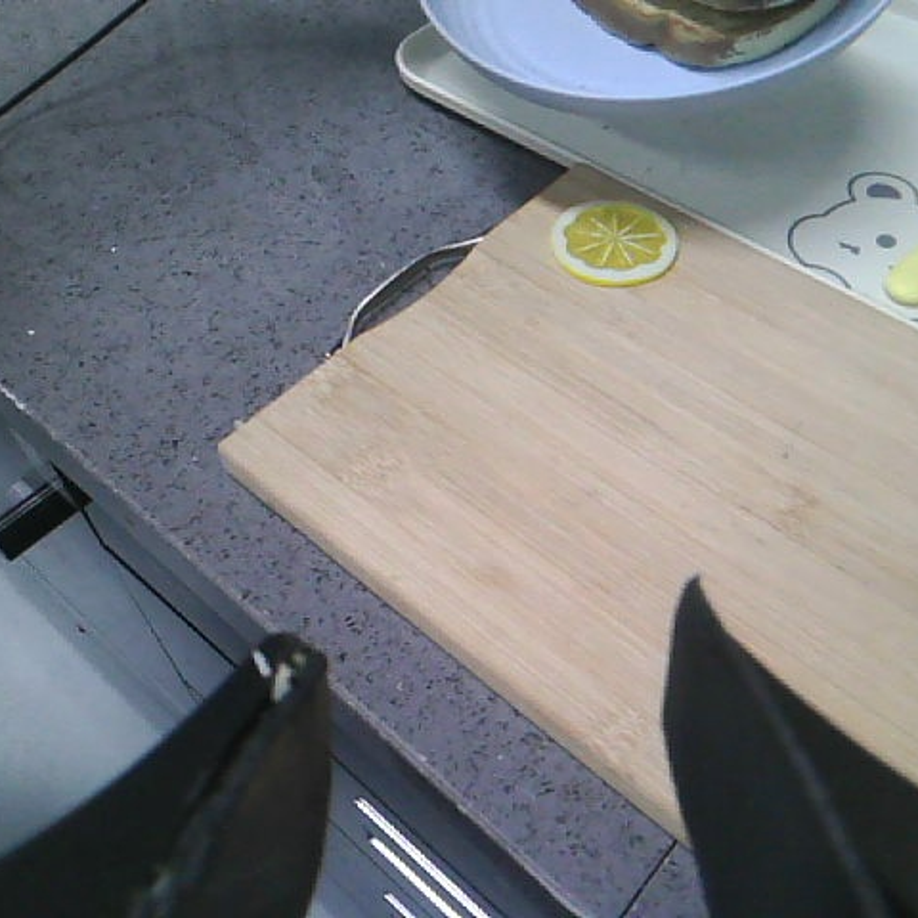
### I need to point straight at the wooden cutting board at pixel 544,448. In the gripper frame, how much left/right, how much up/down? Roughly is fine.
right by 0.02 m, down by 0.06 m

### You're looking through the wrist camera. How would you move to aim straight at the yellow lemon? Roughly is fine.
right by 0.06 m, up by 0.00 m

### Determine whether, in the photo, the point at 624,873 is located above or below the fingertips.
below

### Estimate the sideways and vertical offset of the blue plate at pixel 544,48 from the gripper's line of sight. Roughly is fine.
right by 0.03 m, up by 0.09 m

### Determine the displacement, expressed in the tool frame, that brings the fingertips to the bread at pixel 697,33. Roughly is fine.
right by 0.10 m, up by 0.09 m, forward by 0.38 m

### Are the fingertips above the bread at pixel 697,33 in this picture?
no

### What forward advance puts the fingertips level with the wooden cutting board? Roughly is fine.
0.24 m

